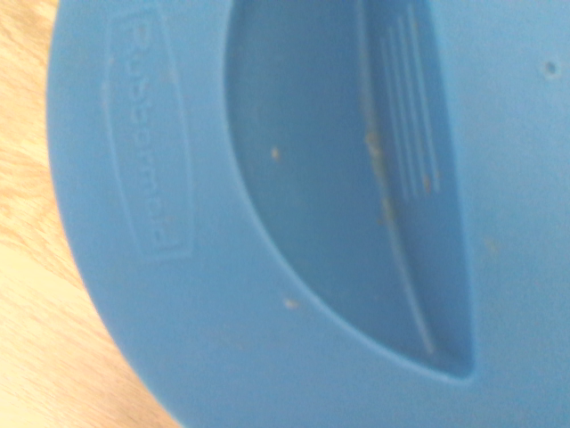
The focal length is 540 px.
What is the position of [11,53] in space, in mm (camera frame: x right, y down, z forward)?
(-166, -98, 331)

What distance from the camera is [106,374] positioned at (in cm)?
30.8

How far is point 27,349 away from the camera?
0.309m

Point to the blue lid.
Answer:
[178,224]

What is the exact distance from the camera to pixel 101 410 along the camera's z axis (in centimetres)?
30.6

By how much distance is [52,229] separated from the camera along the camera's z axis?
31.8 centimetres

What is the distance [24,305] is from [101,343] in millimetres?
50

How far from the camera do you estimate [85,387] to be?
1.007 ft

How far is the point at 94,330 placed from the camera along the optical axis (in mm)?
312

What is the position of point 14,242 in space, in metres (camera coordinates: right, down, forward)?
(-0.157, 0.016, 0.317)

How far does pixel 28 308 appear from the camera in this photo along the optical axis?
0.312m

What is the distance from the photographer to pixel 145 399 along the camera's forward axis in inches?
12.09

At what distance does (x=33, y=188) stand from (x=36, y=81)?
2.58 inches
